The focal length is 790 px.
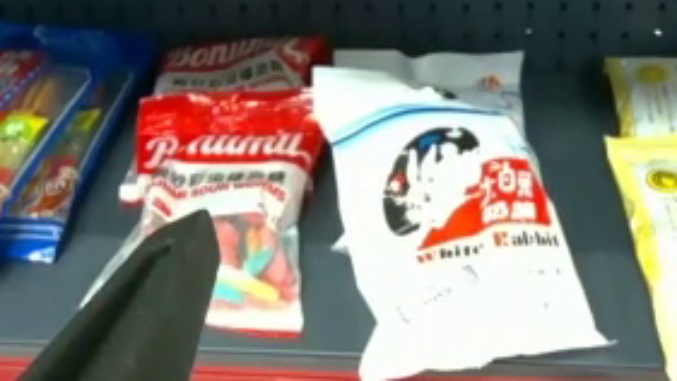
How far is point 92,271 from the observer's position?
20.04 inches

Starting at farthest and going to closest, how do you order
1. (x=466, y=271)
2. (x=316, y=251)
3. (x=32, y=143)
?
(x=32, y=143) > (x=316, y=251) > (x=466, y=271)

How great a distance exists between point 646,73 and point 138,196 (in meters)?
0.363

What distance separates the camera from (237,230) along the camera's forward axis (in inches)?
19.04

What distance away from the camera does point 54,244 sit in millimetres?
519

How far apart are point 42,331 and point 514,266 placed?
0.274m

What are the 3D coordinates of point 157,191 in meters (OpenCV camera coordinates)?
(-0.105, 0.003, 0.498)

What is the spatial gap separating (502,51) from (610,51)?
82 mm

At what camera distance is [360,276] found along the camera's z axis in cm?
45.1

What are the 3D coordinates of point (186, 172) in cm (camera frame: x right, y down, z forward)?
(-9.1, -0.9, 51.7)

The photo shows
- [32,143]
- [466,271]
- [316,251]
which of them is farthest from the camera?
[32,143]

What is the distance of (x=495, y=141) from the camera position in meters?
0.456

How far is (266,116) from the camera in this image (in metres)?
0.541

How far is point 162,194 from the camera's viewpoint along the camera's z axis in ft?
1.641

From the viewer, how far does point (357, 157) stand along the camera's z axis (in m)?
0.467

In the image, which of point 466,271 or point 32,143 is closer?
point 466,271

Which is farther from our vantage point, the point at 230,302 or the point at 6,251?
the point at 6,251

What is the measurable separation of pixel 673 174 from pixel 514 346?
0.554ft

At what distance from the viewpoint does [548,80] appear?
0.590 m

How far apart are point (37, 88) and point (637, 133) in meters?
0.414

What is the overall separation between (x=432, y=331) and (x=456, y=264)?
41 millimetres

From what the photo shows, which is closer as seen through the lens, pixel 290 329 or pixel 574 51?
pixel 290 329

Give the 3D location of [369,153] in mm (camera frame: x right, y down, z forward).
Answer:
(20, -21, 465)
